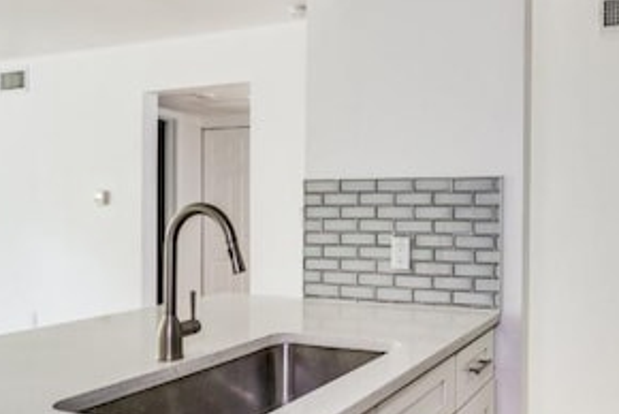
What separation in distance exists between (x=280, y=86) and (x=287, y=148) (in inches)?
15.5

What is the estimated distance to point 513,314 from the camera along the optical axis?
198 cm

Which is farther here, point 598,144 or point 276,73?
point 276,73

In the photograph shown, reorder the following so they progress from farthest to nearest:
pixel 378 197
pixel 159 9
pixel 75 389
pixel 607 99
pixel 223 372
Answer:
pixel 159 9 → pixel 607 99 → pixel 378 197 → pixel 223 372 → pixel 75 389

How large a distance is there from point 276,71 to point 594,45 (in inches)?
77.1

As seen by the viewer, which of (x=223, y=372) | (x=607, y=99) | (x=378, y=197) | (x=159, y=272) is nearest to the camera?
(x=223, y=372)

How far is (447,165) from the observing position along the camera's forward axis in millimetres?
2122

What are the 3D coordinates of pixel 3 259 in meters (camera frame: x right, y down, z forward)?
(-2.20, 0.40, 5.20)

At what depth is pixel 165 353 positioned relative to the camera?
1.50m

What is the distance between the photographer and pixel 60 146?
193 inches

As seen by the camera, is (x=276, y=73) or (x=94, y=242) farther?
(x=94, y=242)

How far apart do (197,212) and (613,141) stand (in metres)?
2.22

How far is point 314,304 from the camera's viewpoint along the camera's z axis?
231cm

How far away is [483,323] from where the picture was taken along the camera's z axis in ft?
6.01

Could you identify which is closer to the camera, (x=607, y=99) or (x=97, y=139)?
(x=607, y=99)

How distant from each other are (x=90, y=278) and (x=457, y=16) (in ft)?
11.5

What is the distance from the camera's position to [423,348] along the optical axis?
58.7 inches

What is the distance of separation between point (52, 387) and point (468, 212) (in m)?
1.32

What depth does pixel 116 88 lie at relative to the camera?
4650 millimetres

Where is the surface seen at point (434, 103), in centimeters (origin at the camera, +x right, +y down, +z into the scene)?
(47, -38, 216)

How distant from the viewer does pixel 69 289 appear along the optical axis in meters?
4.83

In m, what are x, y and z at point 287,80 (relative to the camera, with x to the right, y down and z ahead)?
(-0.10, -0.79, 3.90)

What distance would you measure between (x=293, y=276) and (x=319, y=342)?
6.96 ft
